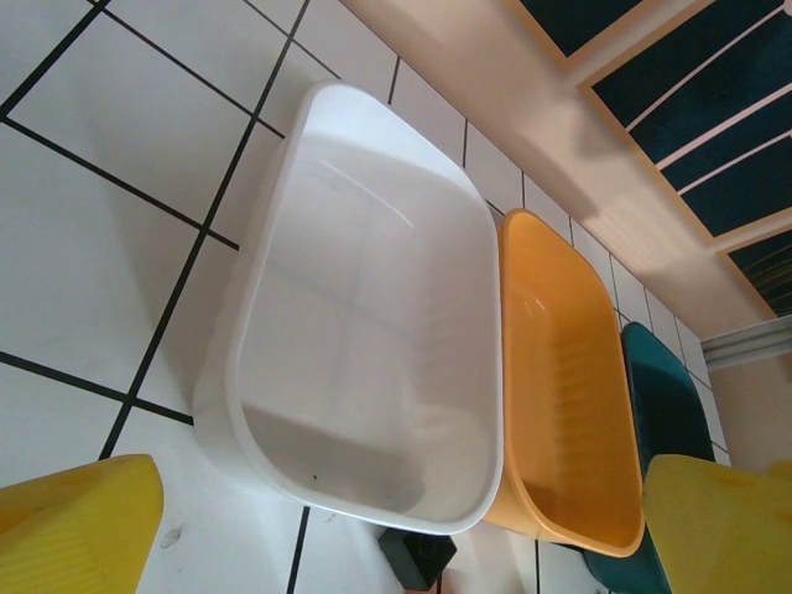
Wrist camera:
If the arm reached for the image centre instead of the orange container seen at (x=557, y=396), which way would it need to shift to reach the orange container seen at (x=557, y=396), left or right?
right
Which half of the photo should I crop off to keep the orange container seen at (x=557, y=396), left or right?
left
